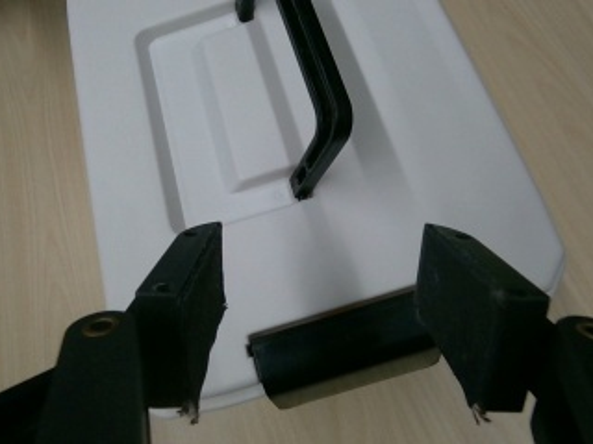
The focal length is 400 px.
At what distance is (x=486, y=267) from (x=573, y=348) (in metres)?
0.019

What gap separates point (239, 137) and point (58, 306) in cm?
23.3

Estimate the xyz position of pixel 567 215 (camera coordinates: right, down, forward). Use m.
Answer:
(0.198, -0.005, 0.300)

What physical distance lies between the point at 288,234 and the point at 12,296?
0.909ft

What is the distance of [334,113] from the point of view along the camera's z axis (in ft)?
0.414

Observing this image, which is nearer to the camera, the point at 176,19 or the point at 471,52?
the point at 176,19

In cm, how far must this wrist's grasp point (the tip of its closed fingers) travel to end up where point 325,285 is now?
4.2

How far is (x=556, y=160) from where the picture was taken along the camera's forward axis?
31.2 cm

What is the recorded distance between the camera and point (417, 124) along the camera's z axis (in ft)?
0.546

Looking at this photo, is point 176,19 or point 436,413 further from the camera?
point 436,413

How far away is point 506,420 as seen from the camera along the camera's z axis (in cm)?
26.2

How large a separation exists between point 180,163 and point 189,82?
0.042 metres

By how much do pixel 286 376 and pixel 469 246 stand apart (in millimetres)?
84

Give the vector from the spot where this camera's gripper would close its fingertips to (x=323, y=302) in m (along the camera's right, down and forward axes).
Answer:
(0.005, 0.023, 0.036)

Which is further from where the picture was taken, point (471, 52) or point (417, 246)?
point (471, 52)

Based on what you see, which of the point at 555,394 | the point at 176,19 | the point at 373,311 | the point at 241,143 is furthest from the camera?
the point at 176,19

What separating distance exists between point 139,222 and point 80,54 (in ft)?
0.319

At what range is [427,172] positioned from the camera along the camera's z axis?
161 millimetres

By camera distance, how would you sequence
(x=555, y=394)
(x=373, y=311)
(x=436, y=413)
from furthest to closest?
(x=436, y=413), (x=373, y=311), (x=555, y=394)

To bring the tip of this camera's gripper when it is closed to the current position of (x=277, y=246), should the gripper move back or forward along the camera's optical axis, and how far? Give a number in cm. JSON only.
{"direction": "forward", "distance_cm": 4.3}

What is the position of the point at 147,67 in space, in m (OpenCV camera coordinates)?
(-0.072, -0.075, 0.192)

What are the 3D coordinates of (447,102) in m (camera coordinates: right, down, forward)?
(0.062, -0.049, 0.168)

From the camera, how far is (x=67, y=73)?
37.5 cm

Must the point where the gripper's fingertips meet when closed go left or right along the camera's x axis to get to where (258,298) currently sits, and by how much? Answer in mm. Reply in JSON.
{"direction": "left", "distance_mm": 19}

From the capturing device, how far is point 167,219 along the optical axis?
163 mm

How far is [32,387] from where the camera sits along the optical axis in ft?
0.197

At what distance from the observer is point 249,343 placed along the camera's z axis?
0.478 feet
